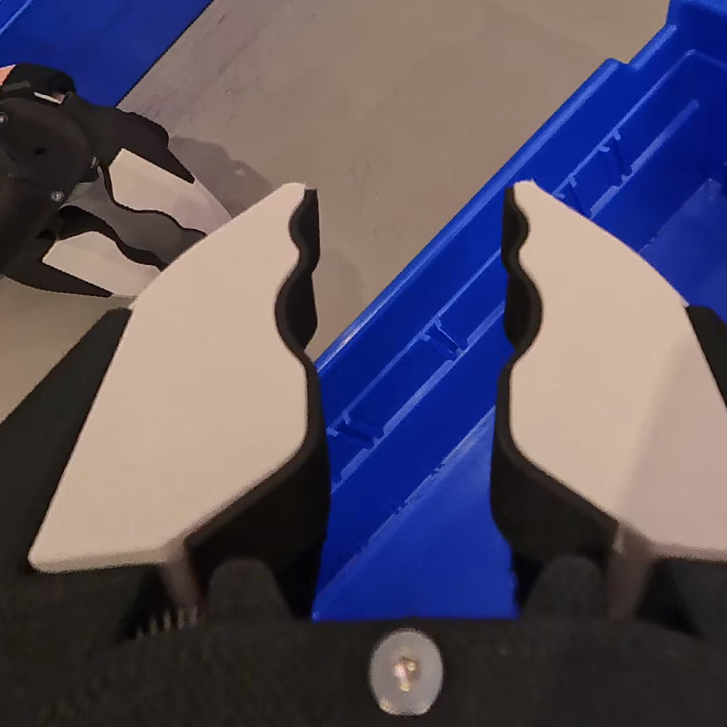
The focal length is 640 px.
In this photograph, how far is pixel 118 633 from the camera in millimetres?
65

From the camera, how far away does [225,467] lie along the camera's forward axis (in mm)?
76

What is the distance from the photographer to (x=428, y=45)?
365mm

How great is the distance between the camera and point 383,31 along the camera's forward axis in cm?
38.9
